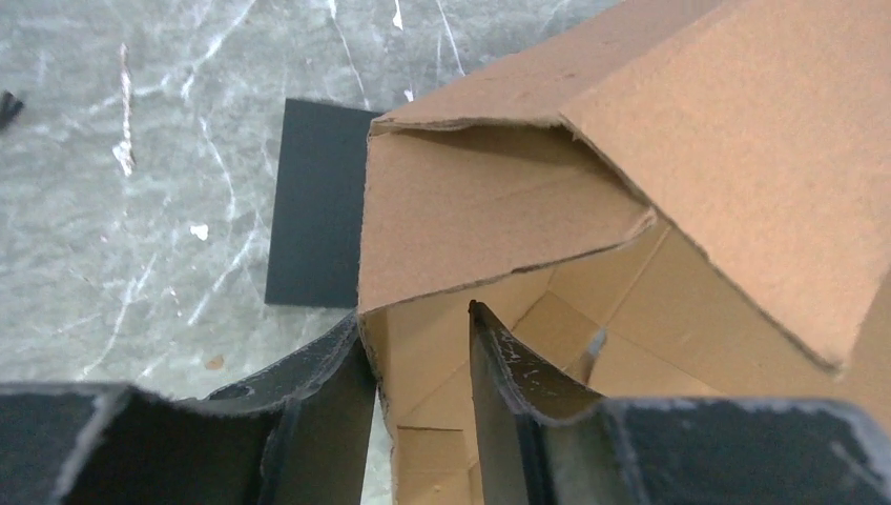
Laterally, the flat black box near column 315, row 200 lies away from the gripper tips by 9 cm to the left.
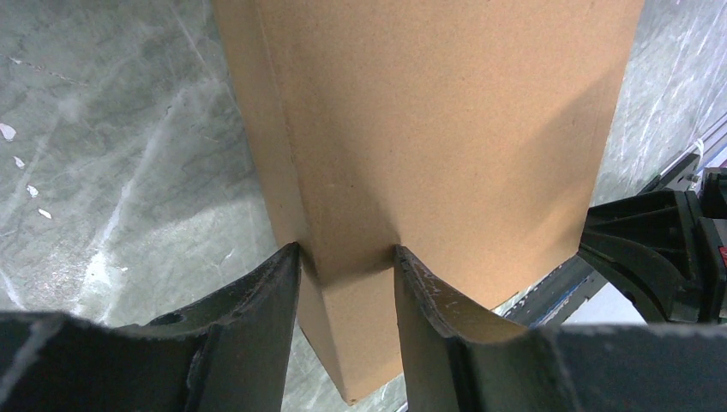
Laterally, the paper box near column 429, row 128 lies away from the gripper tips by 3 cm to the right.
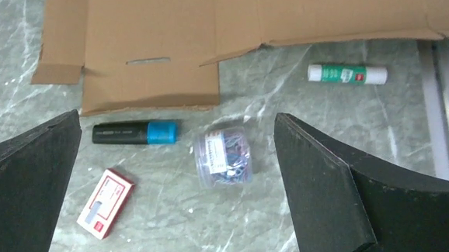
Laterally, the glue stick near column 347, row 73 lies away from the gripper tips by 18 cm to the right.
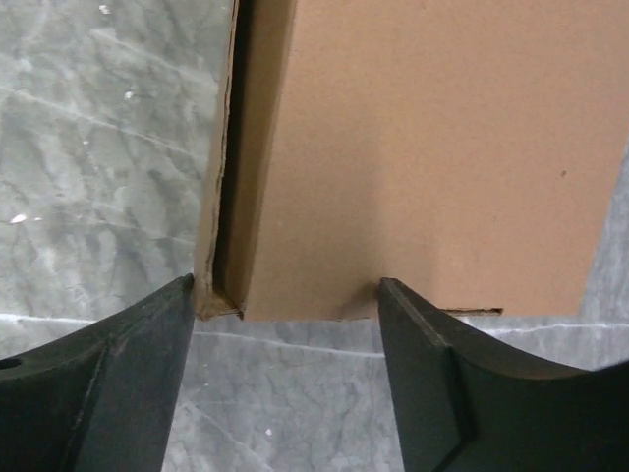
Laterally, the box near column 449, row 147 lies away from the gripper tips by 6 cm to the right.
